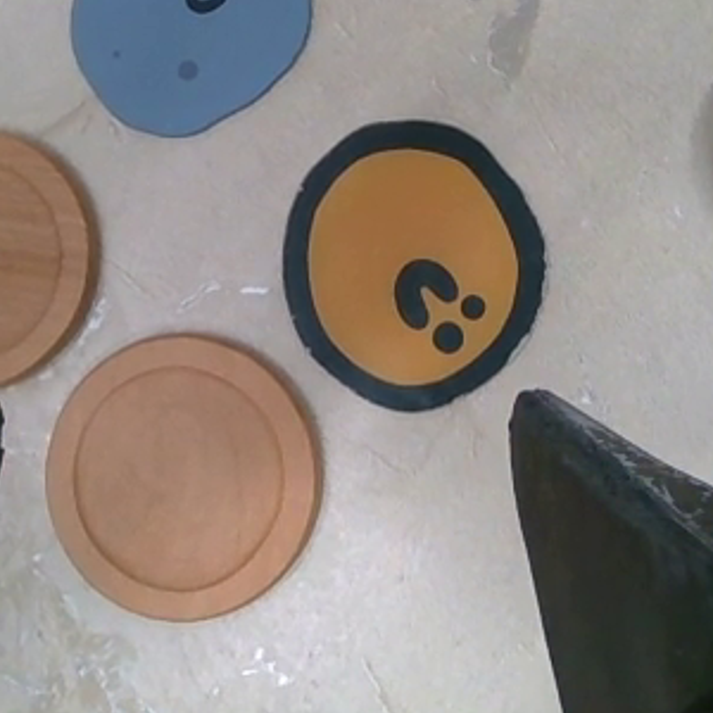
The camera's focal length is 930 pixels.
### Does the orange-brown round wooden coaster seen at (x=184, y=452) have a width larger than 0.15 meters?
no

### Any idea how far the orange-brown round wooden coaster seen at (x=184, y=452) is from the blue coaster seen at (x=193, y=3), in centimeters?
15.0 centimeters

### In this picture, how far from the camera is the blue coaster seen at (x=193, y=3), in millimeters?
316 millimeters

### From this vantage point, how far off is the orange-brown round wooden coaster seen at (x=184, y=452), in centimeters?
29.7 centimeters

